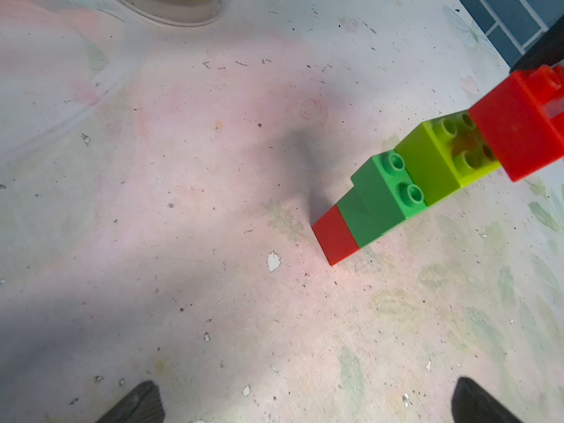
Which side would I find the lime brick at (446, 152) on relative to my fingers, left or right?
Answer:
right
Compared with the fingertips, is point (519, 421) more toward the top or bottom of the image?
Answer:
bottom
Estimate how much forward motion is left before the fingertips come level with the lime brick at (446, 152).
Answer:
approximately 6.4cm
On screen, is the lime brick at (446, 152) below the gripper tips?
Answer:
no
